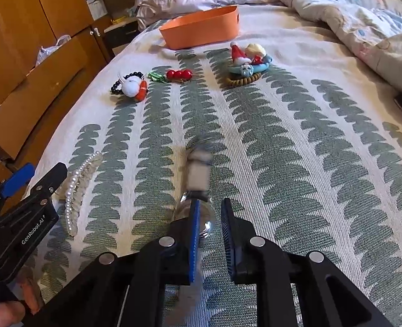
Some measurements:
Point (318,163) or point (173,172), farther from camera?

Point (173,172) is farther.

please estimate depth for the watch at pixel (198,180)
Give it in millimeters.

Close to 187 mm.

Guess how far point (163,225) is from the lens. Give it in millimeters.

Somewhere near 172 mm.

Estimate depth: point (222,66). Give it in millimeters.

I'd say 316 mm.

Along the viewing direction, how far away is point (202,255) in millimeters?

146 mm.

